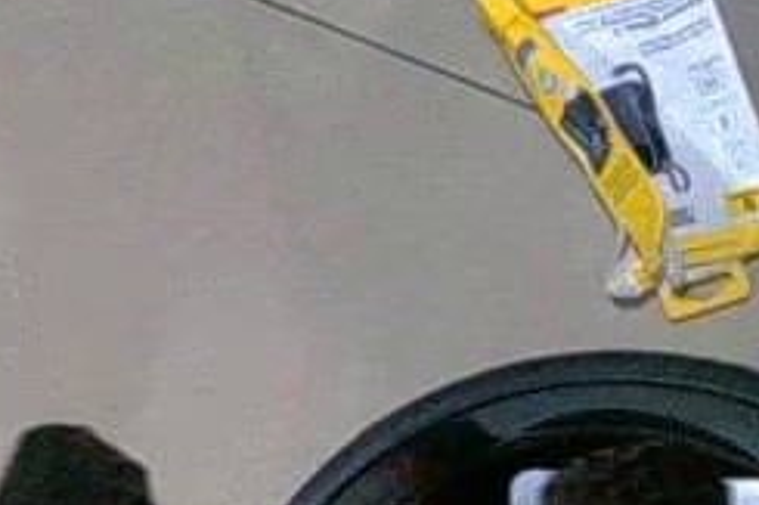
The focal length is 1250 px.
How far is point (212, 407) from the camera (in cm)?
65.2
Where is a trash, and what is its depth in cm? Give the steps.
Location: (608, 26)
Edges: (571, 152), (746, 89)
Size in the image = sqrt((746 - 571)^2 + (152 - 89)^2) = 186 px
True size: about 9.1 cm
Depth = focal length * true size / size in the image = 1250 * 9.1 / 186 = 61.2 cm
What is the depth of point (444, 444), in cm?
39.7
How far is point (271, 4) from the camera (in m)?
0.71
